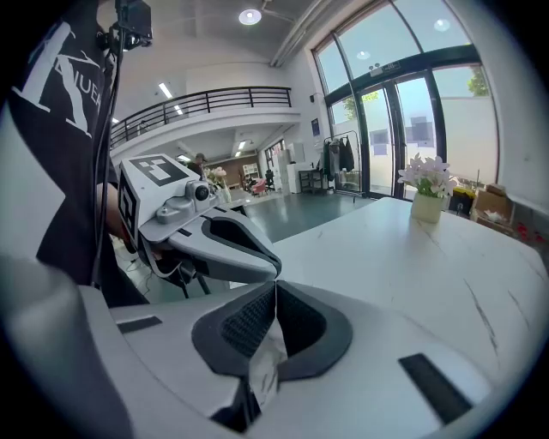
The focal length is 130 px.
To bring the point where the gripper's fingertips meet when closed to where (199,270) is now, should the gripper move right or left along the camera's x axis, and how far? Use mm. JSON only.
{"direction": "left", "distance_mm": 68}

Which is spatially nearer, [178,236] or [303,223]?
[178,236]

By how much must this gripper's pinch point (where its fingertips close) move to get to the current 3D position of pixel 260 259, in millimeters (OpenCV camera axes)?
(-8, -16, 9)

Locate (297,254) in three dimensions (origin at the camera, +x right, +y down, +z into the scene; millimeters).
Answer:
(46, 80, 287)

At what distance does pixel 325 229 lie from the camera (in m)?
0.362

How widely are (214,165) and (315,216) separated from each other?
14.898 ft

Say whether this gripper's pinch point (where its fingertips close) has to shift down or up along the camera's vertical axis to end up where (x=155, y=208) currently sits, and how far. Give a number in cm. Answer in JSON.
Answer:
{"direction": "up", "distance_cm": 6.3}

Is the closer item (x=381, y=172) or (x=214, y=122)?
(x=381, y=172)

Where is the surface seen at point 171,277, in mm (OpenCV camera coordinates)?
(-138, 76, 133)

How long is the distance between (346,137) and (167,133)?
15.283 feet

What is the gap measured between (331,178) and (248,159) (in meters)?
3.440

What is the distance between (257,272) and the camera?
10.6 cm

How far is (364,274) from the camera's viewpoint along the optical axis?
19.3 centimetres

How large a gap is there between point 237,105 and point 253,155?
206.8 cm

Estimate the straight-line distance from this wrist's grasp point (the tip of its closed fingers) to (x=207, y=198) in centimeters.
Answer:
11.9

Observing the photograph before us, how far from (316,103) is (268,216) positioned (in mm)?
3353

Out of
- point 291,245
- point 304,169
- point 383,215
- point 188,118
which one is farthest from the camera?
point 304,169

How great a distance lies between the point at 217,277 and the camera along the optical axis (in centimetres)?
11.0

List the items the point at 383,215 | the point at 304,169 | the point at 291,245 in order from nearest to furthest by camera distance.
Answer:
the point at 291,245 → the point at 383,215 → the point at 304,169

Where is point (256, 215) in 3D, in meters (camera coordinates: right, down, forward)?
(-0.479, -0.079, 3.105)

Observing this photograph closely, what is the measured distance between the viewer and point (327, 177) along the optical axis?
3239mm

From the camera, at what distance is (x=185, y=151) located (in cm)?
382.2

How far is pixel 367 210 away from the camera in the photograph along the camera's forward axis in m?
0.422

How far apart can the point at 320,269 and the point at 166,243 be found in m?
0.239

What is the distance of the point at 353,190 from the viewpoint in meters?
3.125

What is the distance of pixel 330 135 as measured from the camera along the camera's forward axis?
305.3 cm
